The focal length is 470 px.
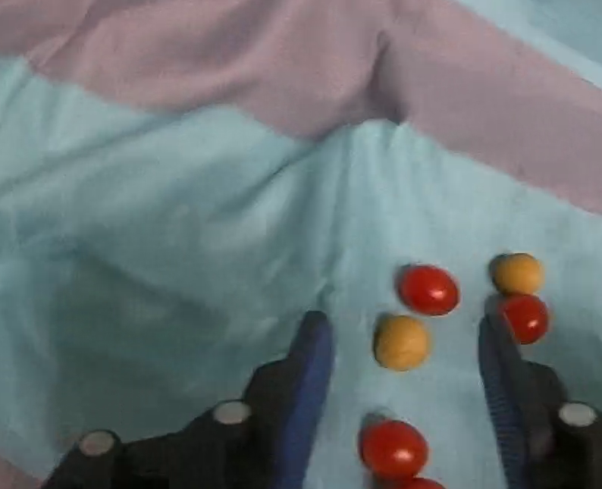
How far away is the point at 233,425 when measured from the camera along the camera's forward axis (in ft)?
0.264

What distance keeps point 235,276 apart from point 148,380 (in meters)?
0.064

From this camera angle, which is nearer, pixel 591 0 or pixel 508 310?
pixel 508 310

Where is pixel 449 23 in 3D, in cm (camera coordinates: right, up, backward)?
(10.9, 17.1, -31.7)

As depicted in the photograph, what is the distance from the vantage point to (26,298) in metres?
0.194

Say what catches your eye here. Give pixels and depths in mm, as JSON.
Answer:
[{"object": "red tomato", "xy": [524, 318], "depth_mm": 218}, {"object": "tan fruit", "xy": [401, 340], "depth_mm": 199}]

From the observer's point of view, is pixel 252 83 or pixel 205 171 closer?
pixel 205 171

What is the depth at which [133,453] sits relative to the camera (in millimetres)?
77

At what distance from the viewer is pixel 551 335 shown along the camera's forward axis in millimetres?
236

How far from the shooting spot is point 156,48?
261 millimetres

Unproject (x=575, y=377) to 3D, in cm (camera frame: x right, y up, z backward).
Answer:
(15.1, -7.9, -22.3)

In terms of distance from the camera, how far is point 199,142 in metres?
0.254

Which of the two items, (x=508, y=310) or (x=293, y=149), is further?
(x=293, y=149)

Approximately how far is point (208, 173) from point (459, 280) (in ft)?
0.485

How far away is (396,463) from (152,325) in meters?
0.115

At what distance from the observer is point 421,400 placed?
0.671ft

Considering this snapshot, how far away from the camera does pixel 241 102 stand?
0.280 metres

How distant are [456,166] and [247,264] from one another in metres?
0.131
